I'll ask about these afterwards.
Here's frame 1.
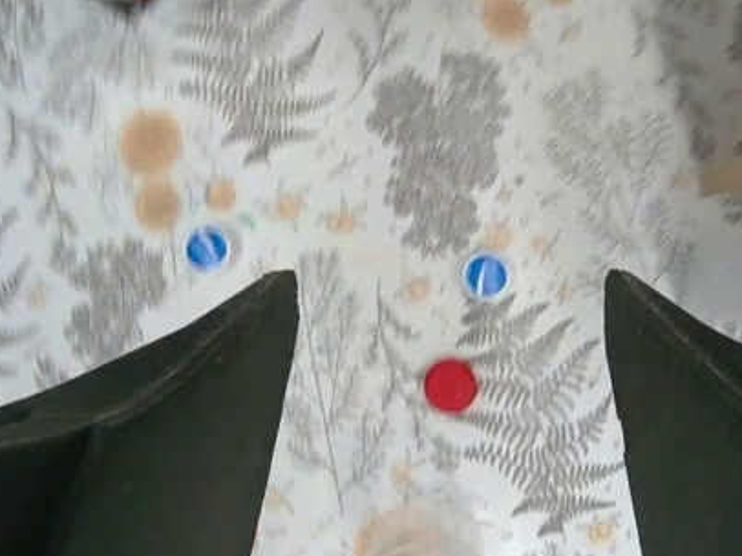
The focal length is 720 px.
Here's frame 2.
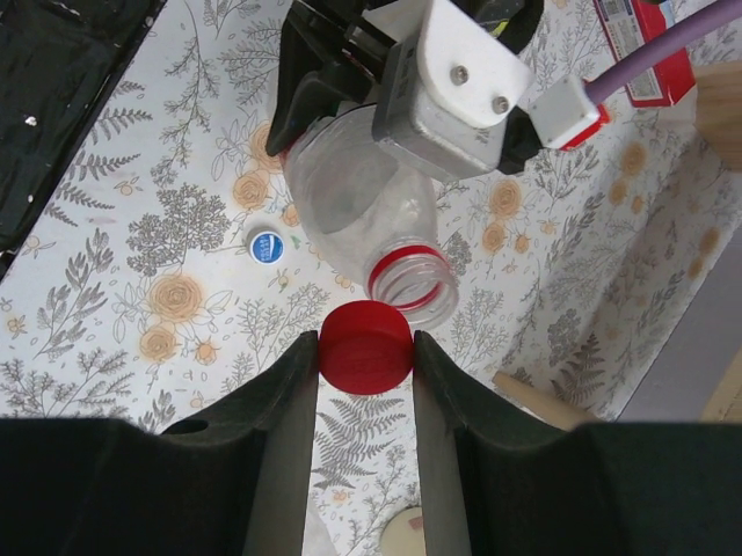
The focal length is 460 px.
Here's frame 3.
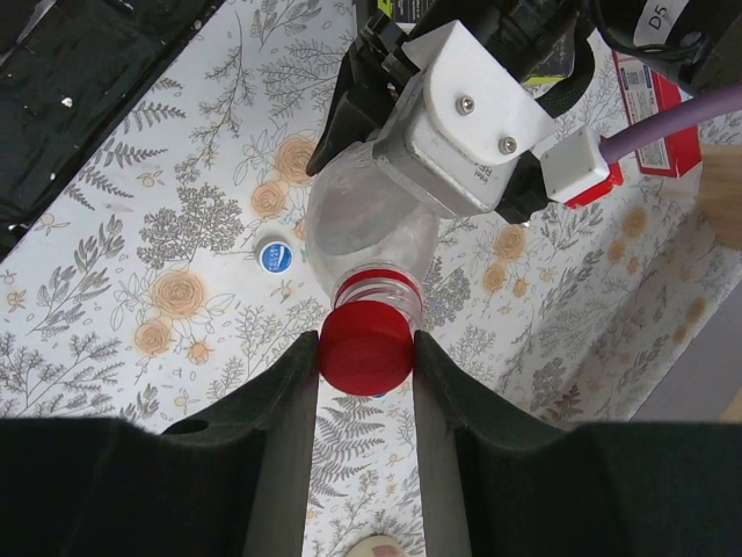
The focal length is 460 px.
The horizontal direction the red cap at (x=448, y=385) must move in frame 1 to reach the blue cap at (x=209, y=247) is left.
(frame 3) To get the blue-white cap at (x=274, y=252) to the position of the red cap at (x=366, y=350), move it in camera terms 0.079 meters right, 0.046 meters down and 0.239 meters back.
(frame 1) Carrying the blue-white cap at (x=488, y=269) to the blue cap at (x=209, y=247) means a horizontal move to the left in the frame.
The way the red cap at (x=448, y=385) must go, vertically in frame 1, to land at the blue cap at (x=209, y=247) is up.
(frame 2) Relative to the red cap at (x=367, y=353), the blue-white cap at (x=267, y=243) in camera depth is farther.
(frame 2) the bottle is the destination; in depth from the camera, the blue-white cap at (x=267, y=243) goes closer
